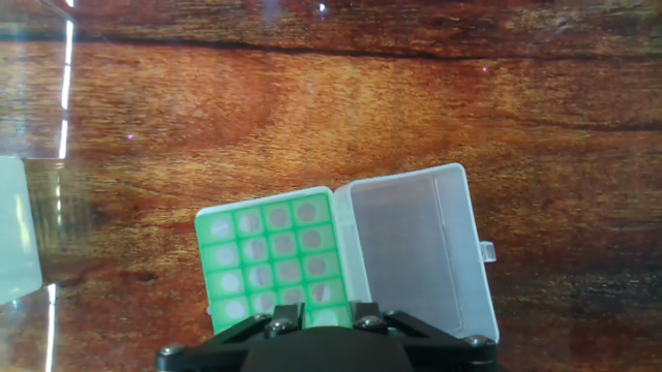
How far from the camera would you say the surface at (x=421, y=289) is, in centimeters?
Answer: ~41.2 centimeters
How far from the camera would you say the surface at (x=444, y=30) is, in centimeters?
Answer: ~41.6 centimeters
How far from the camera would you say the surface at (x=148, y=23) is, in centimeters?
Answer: ~42.0 centimeters
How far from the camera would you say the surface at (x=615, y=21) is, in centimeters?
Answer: ~41.4 centimeters
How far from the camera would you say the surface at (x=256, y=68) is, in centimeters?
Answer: ~41.9 centimeters
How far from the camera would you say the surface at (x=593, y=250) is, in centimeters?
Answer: ~41.6 centimeters
